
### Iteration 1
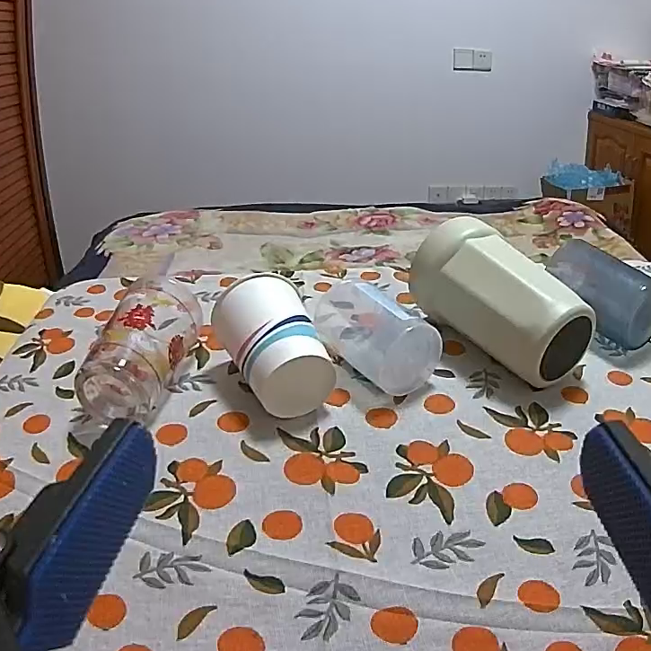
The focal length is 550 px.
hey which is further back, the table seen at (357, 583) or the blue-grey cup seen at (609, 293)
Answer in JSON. {"result": "blue-grey cup"}
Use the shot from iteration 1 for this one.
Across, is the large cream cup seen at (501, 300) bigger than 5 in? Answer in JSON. {"result": false}

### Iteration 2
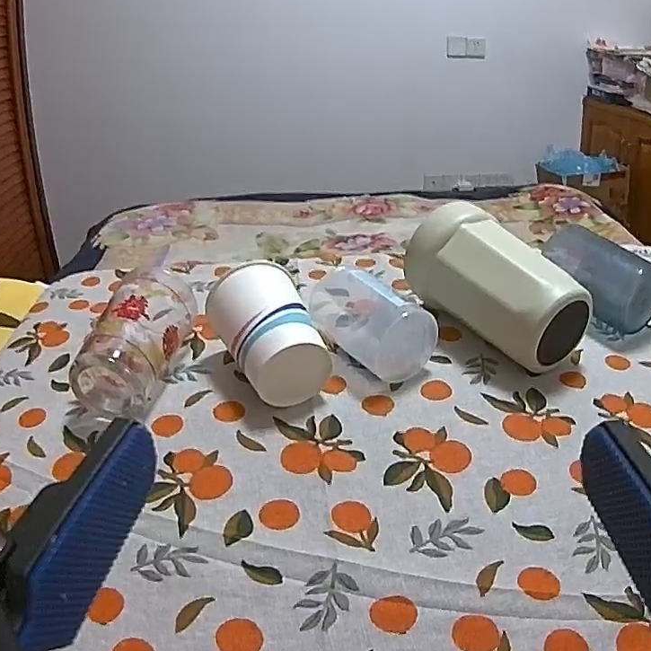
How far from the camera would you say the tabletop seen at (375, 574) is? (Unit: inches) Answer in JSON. {"result_in": 9}
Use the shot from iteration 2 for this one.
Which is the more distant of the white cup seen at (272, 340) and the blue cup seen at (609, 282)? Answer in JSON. {"result": "blue cup"}
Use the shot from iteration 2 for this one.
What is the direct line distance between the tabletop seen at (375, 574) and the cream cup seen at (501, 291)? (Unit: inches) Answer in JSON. {"result_in": 8}
